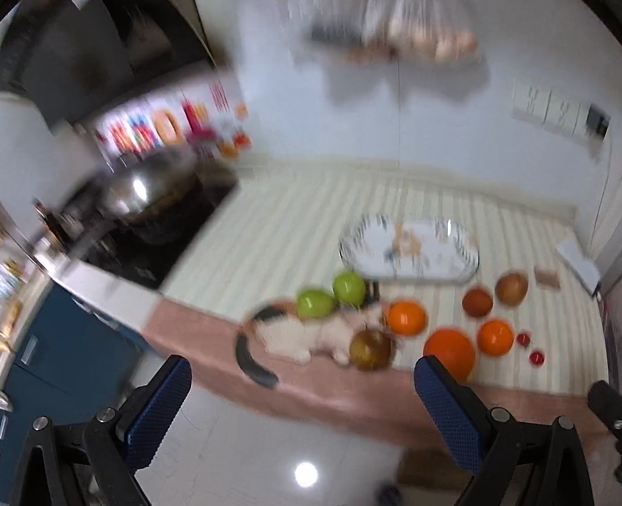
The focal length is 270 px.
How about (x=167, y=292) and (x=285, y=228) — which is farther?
(x=285, y=228)

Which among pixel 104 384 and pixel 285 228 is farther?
pixel 104 384

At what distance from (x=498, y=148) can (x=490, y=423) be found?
2.098 ft

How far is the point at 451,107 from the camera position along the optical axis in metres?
0.469

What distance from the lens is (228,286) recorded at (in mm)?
518

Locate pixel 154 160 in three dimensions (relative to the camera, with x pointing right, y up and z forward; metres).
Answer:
(-0.386, 0.240, 0.573)

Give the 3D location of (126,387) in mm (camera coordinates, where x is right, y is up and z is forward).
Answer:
(-1013, -715, 1110)

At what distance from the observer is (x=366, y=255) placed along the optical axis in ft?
1.715

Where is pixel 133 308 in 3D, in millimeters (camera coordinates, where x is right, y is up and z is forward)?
(-394, -115, 504)

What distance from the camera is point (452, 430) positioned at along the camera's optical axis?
0.237 feet

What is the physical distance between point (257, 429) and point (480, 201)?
115.4cm

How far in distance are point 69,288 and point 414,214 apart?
3.213 feet

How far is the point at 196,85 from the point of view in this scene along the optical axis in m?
0.599

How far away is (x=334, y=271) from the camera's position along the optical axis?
51.5 centimetres

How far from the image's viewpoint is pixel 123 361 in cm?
113.7

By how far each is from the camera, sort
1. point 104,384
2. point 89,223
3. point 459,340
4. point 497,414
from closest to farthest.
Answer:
point 497,414 → point 459,340 → point 89,223 → point 104,384

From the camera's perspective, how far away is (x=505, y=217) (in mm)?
572

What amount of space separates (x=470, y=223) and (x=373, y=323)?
1.184 ft

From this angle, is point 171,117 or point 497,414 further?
point 171,117

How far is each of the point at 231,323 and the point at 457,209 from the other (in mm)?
577

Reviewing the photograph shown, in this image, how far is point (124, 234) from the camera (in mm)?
683

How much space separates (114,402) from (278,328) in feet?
4.506

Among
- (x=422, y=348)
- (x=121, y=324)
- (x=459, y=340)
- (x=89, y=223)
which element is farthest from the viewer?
(x=89, y=223)
